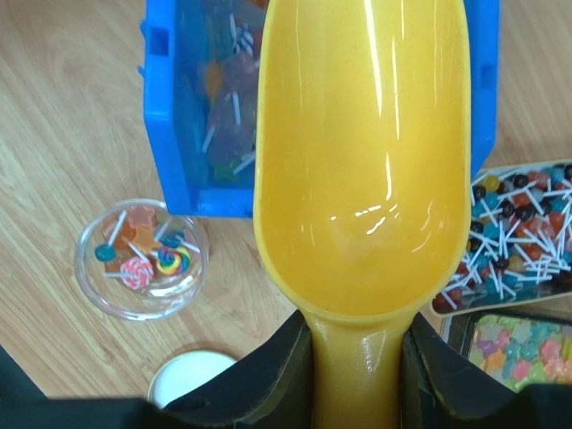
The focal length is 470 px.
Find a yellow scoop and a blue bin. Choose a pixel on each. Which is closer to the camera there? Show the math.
Yellow scoop: pixel (388, 210), depth ≈ 12.7 cm
Blue bin: pixel (205, 193), depth ≈ 24.5 cm
Compare the depths: 12.7 < 24.5
Closer: yellow scoop
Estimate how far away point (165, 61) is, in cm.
19.1
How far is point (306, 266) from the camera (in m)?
0.12
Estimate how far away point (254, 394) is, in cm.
7.8
